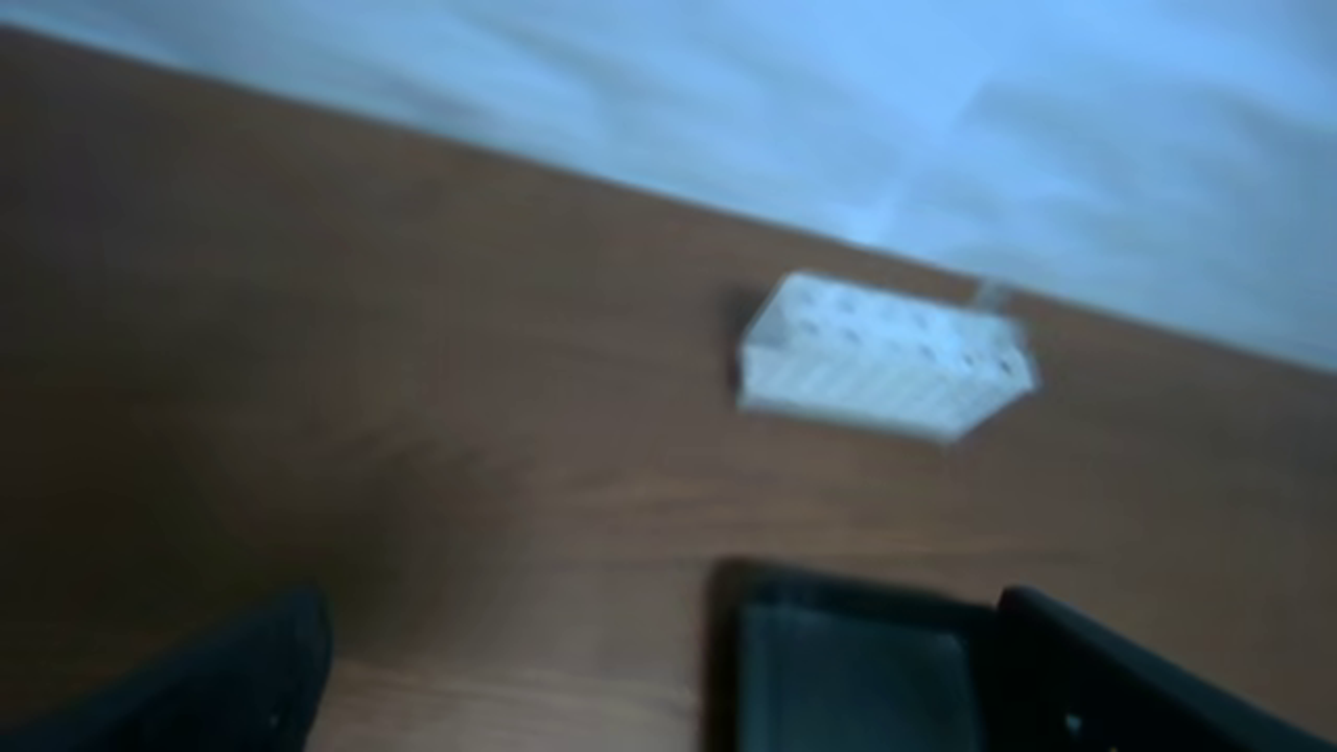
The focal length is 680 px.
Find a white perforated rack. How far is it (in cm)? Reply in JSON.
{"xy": [865, 356], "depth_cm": 44.5}
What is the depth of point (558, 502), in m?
0.414
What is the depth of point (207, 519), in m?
0.354
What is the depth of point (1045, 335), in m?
0.629
